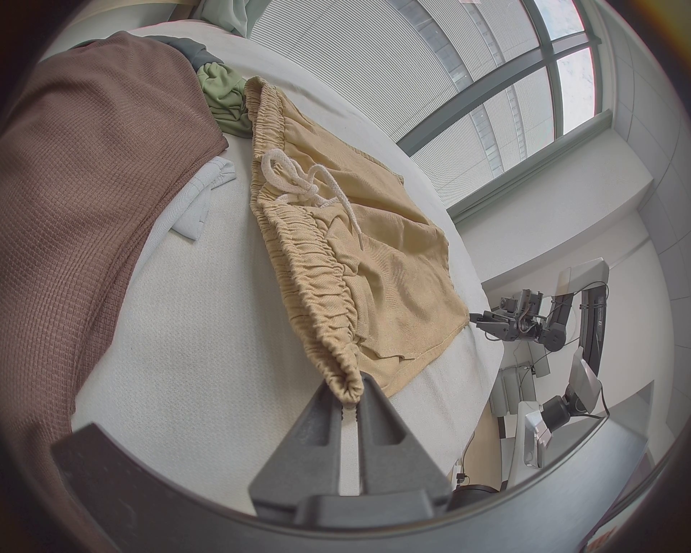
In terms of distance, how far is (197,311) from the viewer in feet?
0.287

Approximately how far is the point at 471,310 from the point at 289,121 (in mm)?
596

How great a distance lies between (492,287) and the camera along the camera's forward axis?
1919mm

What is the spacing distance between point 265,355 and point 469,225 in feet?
7.516

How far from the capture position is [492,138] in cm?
108.6

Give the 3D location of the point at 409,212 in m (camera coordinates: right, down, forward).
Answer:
(0.099, -0.101, 0.274)

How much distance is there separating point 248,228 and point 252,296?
0.056m

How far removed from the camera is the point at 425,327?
0.794 ft

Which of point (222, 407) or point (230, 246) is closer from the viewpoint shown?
point (222, 407)

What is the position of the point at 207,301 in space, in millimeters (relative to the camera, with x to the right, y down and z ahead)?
(-81, 14, 94)

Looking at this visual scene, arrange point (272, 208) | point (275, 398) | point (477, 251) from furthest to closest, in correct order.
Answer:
1. point (477, 251)
2. point (272, 208)
3. point (275, 398)

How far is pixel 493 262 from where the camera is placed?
1619 mm

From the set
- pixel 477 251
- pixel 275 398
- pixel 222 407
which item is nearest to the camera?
pixel 222 407

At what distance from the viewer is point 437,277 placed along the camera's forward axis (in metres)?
0.340

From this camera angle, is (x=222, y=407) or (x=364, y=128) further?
(x=364, y=128)

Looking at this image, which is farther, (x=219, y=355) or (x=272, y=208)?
(x=272, y=208)

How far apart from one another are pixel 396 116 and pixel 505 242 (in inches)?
62.03

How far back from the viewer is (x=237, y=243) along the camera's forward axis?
121 mm

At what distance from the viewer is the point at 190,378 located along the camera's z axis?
0.070 m

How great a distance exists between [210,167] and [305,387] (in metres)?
0.176

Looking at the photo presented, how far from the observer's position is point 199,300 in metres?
0.090

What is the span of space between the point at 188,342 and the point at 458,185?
2.134 metres

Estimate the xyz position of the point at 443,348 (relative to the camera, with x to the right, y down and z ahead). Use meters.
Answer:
(0.155, 0.112, 0.262)
